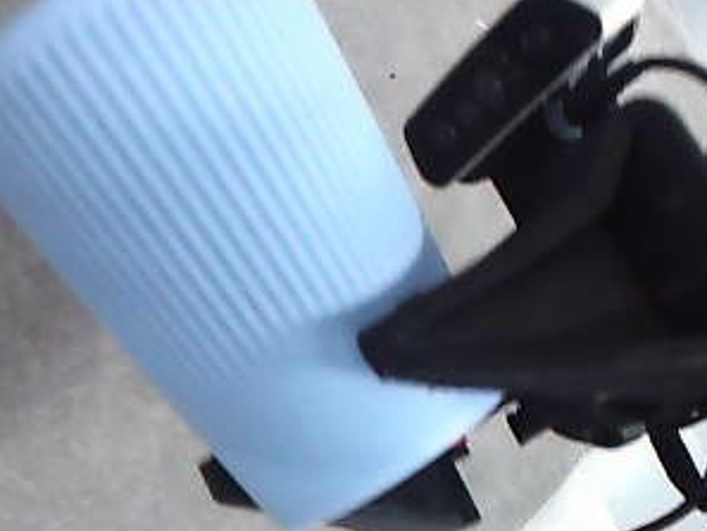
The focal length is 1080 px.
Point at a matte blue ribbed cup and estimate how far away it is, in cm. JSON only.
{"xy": [170, 122], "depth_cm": 18.2}
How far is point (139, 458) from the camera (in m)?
0.428
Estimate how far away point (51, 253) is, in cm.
20.5
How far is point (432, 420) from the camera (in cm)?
21.5
